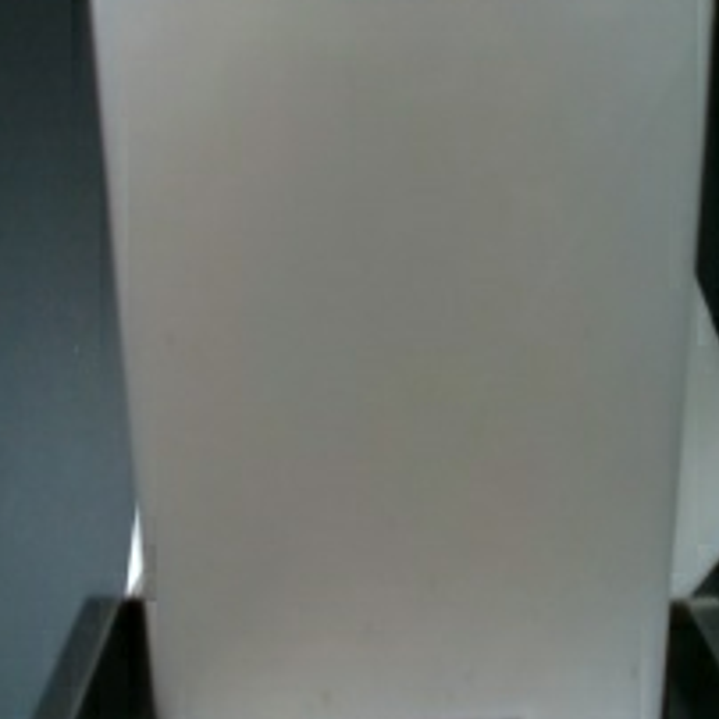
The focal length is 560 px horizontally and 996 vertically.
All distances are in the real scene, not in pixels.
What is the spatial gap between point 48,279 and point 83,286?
0.014 m

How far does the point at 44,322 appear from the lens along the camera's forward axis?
23.1 centimetres

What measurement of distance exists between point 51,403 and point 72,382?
0.011 m

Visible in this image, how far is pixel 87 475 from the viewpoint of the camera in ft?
0.787

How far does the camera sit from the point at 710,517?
0.194 m

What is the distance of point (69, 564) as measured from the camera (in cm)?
24.5

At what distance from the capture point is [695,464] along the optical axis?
19.1 cm

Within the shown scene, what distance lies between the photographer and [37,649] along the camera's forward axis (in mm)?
251

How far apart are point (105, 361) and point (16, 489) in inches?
2.04

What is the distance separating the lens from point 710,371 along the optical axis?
20.7cm

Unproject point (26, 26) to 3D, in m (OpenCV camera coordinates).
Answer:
(-0.128, -0.072, 0.216)

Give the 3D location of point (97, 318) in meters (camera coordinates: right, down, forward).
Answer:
(-0.107, -0.009, 0.231)

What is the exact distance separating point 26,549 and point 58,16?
0.127 meters

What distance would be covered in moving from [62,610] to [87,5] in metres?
0.144

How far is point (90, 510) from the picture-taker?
242mm

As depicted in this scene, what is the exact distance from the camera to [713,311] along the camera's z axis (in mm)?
225

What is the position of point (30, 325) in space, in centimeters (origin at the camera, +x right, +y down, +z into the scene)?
(-13.5, -0.8, 23.1)

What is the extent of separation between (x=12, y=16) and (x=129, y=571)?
0.439 ft
